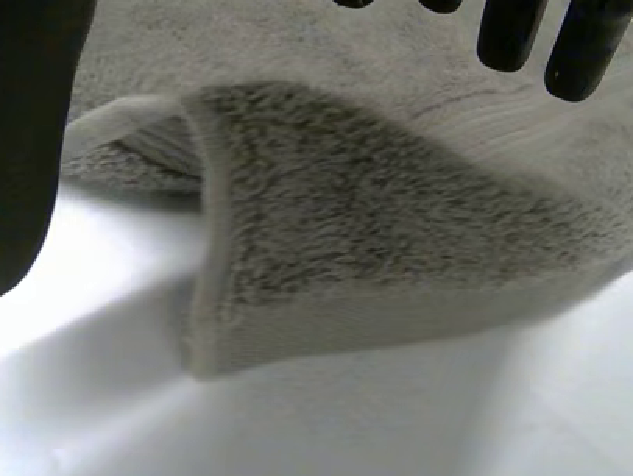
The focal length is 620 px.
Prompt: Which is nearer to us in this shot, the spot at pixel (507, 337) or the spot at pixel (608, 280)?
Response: spot at pixel (507, 337)

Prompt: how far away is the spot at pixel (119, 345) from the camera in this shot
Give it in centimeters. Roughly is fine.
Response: 14

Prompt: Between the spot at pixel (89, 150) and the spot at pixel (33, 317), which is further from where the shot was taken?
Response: spot at pixel (89, 150)

